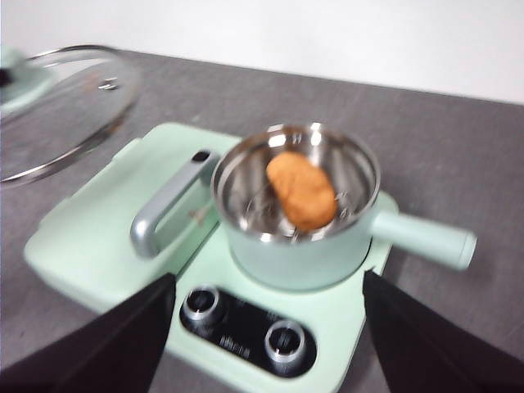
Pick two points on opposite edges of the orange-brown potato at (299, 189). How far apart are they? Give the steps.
Real size ≈ 5.1 cm
Opposite edges: (279, 200), (327, 177)
Size in the image = √((327 - 279)² + (200 - 177)²) = 53 px
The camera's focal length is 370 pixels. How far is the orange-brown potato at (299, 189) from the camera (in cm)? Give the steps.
Depth = focal length · real size / size in the image = 370 · 5.1 / 53 = 35.6 cm
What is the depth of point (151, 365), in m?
0.103
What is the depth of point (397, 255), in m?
0.437
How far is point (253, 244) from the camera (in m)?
0.316
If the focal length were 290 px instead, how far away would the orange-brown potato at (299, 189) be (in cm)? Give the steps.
Depth = focal length · real size / size in the image = 290 · 5.1 / 53 = 27.9 cm
